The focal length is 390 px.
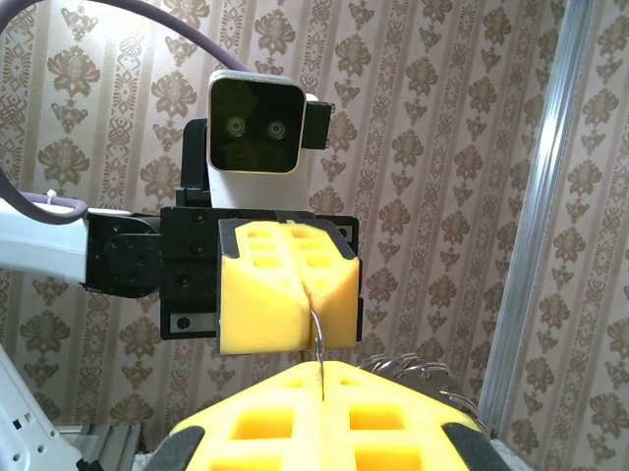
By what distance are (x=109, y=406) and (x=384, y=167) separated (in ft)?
2.091

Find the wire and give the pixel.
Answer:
(319,340)

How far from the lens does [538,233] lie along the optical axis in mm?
806

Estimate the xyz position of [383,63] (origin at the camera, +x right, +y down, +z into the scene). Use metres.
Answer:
(0.121, -0.313, 0.695)

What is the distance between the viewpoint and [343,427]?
0.207 feet

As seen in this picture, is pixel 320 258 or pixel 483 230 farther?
pixel 483 230

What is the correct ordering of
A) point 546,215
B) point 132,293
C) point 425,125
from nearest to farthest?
point 132,293 → point 425,125 → point 546,215

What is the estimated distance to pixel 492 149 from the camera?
0.786 meters

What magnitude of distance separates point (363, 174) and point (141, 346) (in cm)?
49.0

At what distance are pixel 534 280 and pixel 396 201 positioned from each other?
0.358 m

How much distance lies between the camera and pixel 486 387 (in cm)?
85.7

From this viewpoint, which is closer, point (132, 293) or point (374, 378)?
point (374, 378)

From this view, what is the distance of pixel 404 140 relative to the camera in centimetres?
72.8

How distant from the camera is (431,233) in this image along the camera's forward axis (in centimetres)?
77.1

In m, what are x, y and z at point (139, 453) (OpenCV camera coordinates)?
(-0.290, 0.356, 0.618)

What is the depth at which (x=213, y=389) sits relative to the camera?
68.4 centimetres

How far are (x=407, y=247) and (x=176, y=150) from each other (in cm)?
45.9

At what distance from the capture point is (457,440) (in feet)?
0.193
